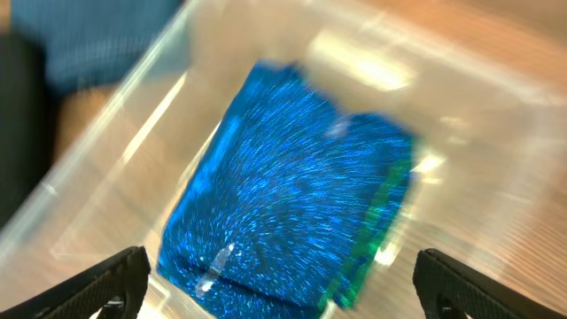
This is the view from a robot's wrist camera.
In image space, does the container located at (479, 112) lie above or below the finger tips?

above

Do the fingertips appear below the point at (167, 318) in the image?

no

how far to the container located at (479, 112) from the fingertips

~321 millimeters

